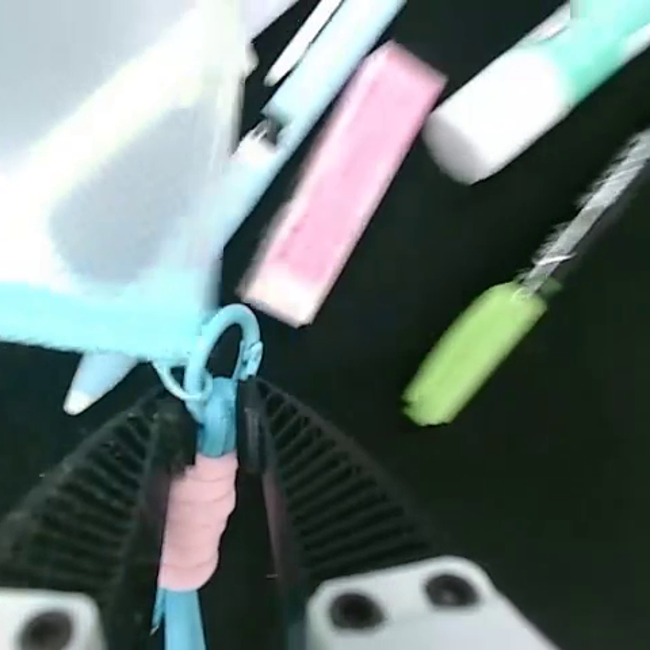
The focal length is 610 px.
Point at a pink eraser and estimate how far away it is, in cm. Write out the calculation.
Location: (341, 183)
Edges: (306, 164), (378, 204)
Apparent span = √((378 - 306)² + (204 - 164)²) = 82 px
Real span ≈ 1.9 cm
Depth = focal length · real span / apparent span = 610 · 1.9 / 82 = 14.1 cm
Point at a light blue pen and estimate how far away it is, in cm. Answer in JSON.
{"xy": [335, 61], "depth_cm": 14.2}
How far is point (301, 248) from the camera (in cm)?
14.4
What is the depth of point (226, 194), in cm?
14.9
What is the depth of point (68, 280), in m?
0.15
